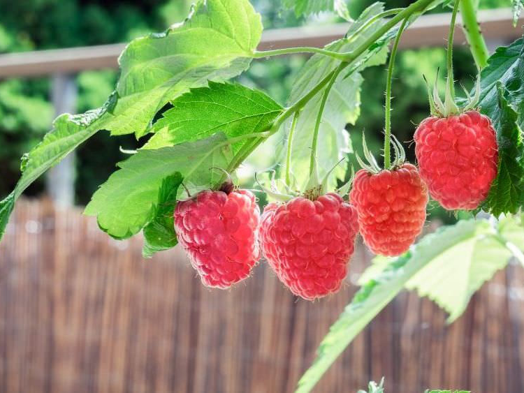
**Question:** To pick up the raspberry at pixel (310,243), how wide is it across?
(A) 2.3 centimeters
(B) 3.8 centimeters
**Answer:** A

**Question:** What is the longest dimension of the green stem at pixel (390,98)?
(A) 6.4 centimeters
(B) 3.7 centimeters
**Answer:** B

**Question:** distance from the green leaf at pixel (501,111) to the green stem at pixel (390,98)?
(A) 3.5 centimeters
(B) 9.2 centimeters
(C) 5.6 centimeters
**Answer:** A

